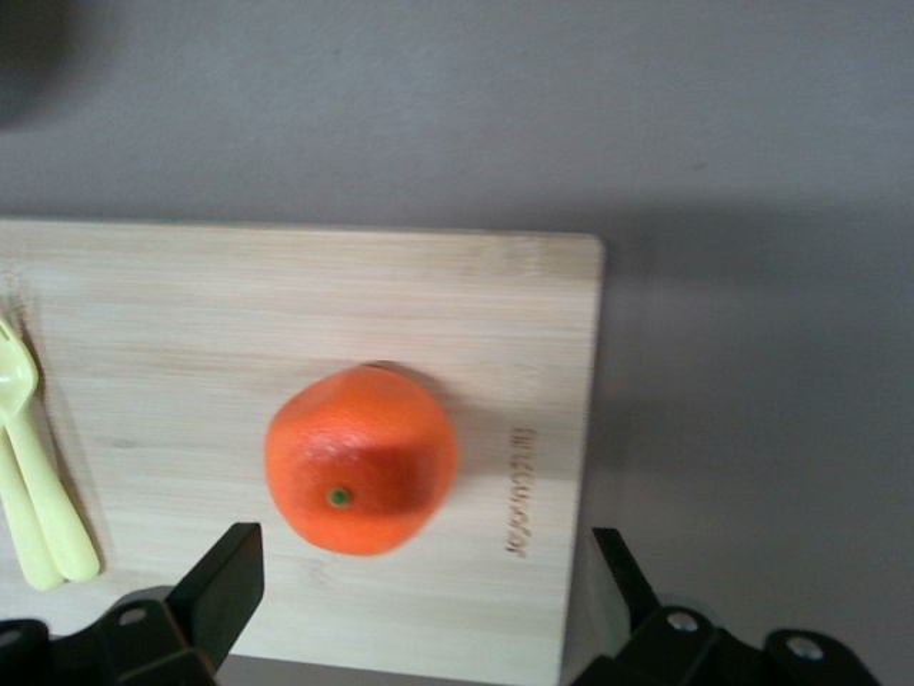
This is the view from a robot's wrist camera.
Question: What's the z-distance of the orange from the camera?
Options: 9.5 centimeters | 20.1 centimeters
Answer: 20.1 centimeters

Question: The orange: how wide?
Options: 3.9 centimeters | 7.5 centimeters | 2.1 centimeters | 1.1 centimeters
Answer: 7.5 centimeters

